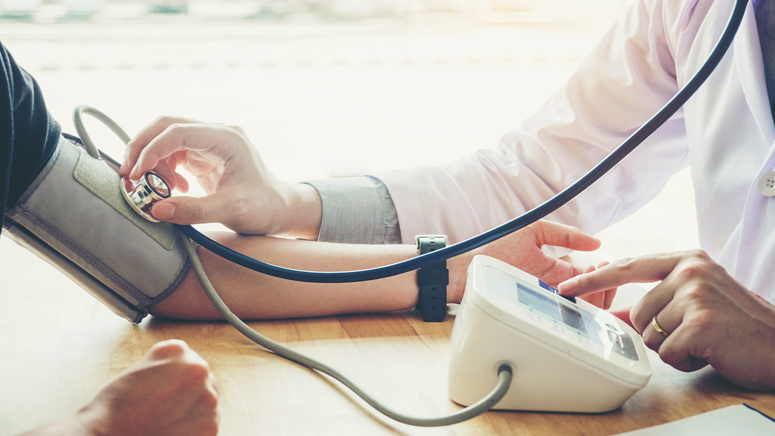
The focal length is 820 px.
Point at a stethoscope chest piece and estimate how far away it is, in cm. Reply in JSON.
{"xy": [145, 193], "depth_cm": 63.2}
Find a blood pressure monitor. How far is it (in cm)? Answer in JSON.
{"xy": [540, 345], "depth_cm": 52.0}
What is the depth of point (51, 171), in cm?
61.1
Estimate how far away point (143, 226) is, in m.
0.639
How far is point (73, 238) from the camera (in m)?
0.618
